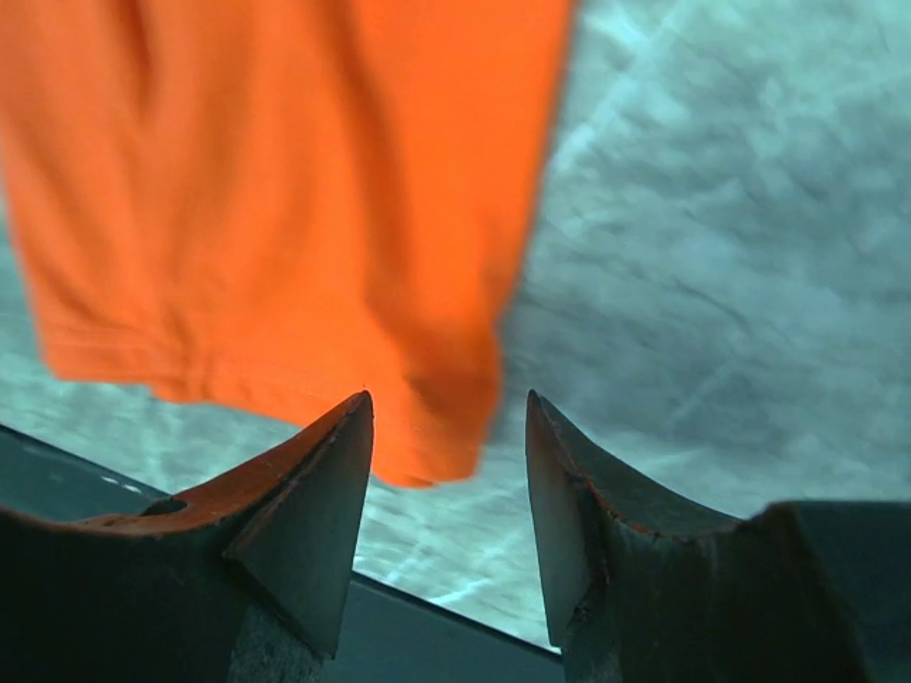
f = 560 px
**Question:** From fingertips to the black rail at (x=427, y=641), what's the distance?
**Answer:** 15.0 cm.

